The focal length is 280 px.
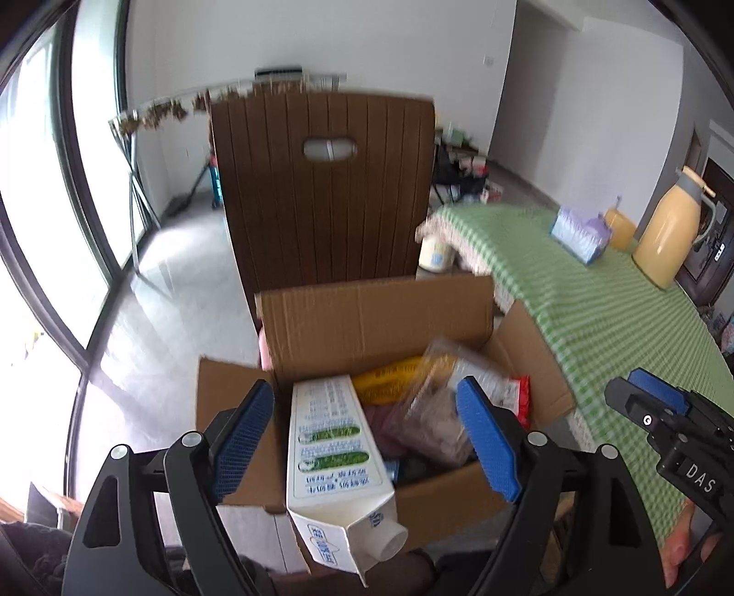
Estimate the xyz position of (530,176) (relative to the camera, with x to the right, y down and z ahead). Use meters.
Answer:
(2.207, -1.746, 2.976)

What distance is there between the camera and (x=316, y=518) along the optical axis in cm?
13.4

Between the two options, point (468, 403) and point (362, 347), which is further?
point (362, 347)

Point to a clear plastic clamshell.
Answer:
(441,404)

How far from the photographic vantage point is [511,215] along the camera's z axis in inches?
17.99

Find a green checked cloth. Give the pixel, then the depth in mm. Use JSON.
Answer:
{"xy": [597, 303], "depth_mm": 312}

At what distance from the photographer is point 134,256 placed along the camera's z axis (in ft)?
4.241

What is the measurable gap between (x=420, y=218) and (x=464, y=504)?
48.7 cm

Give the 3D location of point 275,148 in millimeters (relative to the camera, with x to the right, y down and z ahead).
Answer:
(-143, -262, 395)

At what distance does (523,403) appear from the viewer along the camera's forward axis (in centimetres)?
29.3

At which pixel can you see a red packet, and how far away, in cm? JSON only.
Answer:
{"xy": [521, 399], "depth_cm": 29.7}

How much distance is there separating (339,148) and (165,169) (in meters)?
2.308

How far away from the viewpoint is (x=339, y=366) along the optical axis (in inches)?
12.47

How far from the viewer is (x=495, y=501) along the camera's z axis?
234 mm

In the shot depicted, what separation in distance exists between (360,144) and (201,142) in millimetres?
2153

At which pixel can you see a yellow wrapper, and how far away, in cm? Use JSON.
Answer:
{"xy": [390, 385], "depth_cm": 35.7}

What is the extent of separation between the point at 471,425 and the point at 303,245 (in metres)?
0.468

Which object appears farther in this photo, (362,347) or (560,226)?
(560,226)

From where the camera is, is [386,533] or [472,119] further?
[472,119]

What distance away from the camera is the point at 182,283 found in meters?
1.354

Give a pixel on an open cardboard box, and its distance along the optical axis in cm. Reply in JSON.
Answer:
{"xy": [376, 317], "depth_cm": 30.7}

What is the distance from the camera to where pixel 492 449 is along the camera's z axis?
0.244 feet

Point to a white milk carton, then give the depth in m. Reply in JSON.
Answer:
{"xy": [335, 459], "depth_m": 0.191}
